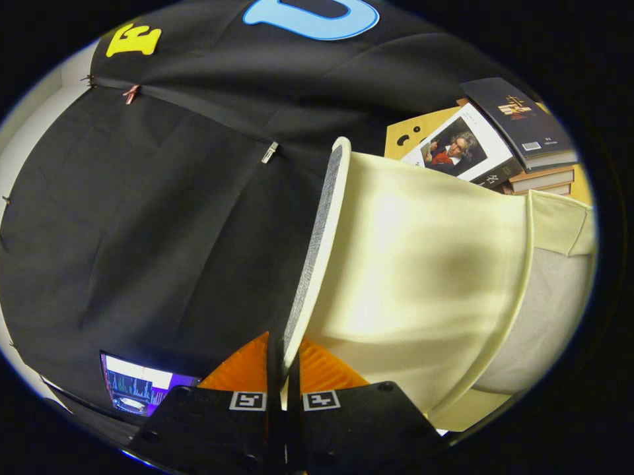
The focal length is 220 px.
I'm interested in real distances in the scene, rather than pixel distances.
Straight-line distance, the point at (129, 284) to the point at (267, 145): 80.7cm.
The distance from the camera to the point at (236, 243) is 72.5cm.
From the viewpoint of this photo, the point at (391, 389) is 6.3cm away.
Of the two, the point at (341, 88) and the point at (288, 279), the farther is the point at (288, 279).
